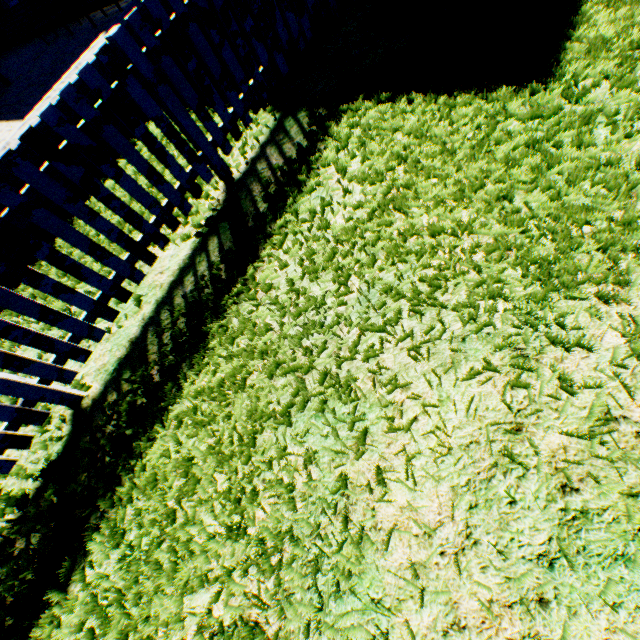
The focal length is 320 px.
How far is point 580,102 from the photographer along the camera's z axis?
2.18 m

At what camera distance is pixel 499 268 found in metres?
1.91

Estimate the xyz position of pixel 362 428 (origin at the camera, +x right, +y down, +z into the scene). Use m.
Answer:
(0.24, 0.61, 1.81)

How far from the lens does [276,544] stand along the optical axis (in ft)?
5.74

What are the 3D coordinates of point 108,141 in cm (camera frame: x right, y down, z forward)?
(-165, -140, 250)

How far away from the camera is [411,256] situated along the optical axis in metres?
2.21

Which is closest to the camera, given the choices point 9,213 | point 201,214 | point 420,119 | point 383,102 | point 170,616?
point 170,616

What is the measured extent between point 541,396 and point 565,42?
272cm

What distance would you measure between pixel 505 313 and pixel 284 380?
1430mm

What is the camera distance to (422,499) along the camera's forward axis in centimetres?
163

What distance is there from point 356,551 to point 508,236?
1.99 m

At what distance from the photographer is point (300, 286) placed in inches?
98.6

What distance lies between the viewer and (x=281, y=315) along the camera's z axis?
241 cm

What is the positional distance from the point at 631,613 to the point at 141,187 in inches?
154

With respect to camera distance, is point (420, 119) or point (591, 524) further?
point (420, 119)

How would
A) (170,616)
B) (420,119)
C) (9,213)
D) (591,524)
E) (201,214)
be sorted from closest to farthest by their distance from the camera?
(591,524), (170,616), (9,213), (420,119), (201,214)

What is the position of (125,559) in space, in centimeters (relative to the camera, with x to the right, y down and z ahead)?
(-123, 152, 203)

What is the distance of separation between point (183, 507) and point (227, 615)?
671 millimetres

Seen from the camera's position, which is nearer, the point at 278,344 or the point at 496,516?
the point at 496,516

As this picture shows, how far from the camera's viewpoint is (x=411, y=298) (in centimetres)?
207

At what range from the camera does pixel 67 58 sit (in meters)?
9.13

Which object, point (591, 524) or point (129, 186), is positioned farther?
point (129, 186)

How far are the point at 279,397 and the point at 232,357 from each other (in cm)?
54
